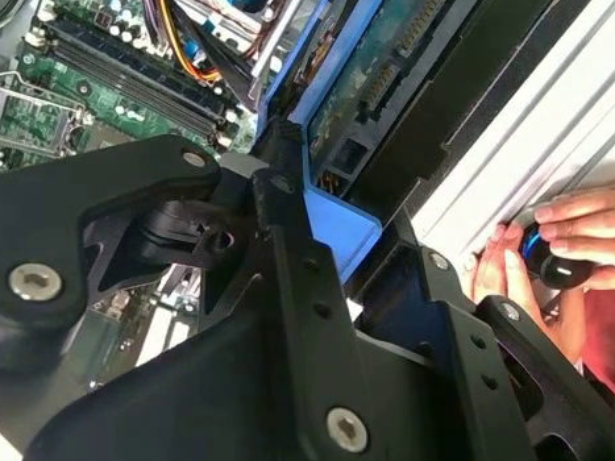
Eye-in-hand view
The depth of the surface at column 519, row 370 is 11.1 cm.
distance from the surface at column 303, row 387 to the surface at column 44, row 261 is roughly 3.8 cm
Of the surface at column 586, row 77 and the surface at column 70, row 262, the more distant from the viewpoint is the surface at column 586, row 77.
